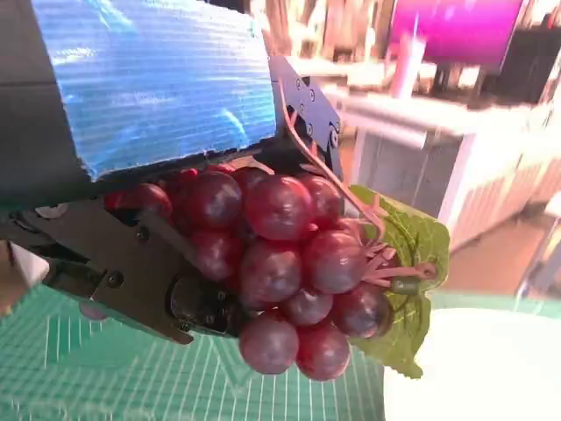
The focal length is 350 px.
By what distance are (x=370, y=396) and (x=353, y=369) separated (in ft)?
0.085

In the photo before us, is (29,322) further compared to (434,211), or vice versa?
(434,211)

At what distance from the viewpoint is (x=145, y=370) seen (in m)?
0.272

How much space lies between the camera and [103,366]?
0.272 metres

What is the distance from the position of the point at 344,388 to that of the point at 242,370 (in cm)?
8.4

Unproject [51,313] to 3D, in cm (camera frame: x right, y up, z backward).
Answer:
(-21.2, -9.4, -31.7)

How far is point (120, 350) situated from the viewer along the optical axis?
0.287 meters

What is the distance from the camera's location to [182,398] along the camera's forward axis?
0.828ft

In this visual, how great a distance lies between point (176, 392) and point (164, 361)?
3.3 cm

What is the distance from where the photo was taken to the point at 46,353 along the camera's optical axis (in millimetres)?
277

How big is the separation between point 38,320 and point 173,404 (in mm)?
160

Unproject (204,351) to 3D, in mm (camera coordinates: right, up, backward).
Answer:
(-64, -119, -295)

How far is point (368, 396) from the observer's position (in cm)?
27.2

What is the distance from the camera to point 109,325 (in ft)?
1.017

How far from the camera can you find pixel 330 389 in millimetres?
273

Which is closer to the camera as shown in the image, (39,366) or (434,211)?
(39,366)

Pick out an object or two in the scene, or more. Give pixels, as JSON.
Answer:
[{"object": "green leaf", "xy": [404, 289]}]
